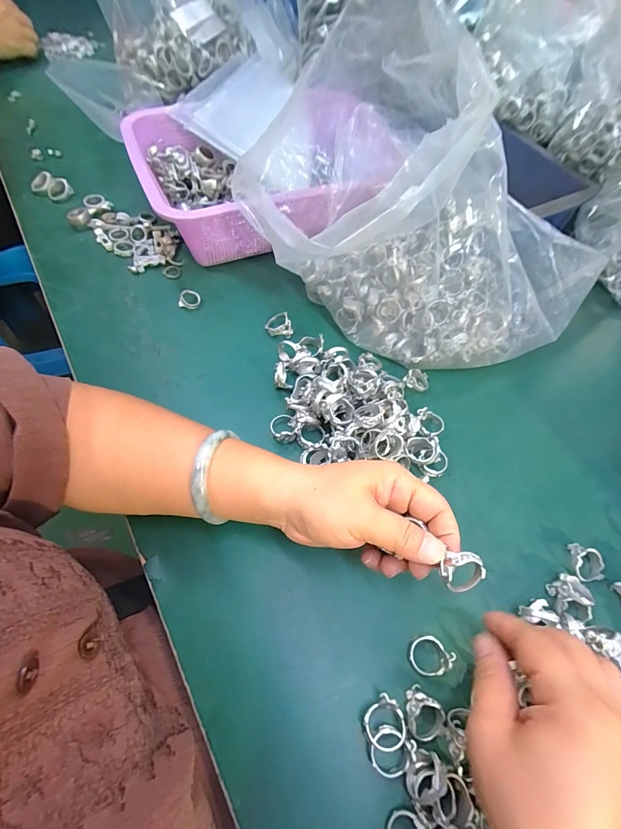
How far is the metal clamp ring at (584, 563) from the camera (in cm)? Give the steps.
Opposite edges: (586, 547), (586, 583)
Actual span ≈ 2.8 cm
Apparent span = 583 − 547 = 36 px
Focal length ≈ 360 px
Distance from the camera = focal length × actual span / apparent span = 360 × 2.8 / 36 = 28.0 cm
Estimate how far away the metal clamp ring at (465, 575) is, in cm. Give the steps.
Opposite edges: (439, 572), (486, 572)
Actual span ≈ 2.8 cm
Apparent span = 486 − 439 = 47 px
Distance from the camera = focal length × actual span / apparent span = 360 × 2.8 / 47 = 21.4 cm
